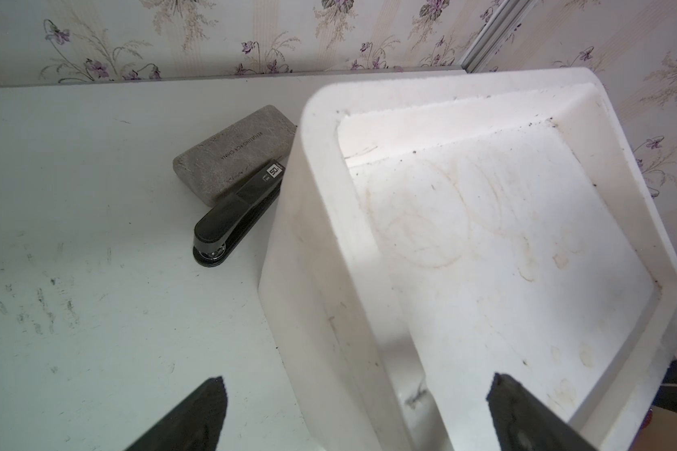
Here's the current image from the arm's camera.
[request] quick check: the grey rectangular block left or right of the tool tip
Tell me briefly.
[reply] My answer: left.
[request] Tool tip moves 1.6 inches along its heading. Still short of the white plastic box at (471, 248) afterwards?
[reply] yes
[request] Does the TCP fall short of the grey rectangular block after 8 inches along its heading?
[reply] yes
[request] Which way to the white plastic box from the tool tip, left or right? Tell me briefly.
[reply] Right, as far as I can tell.
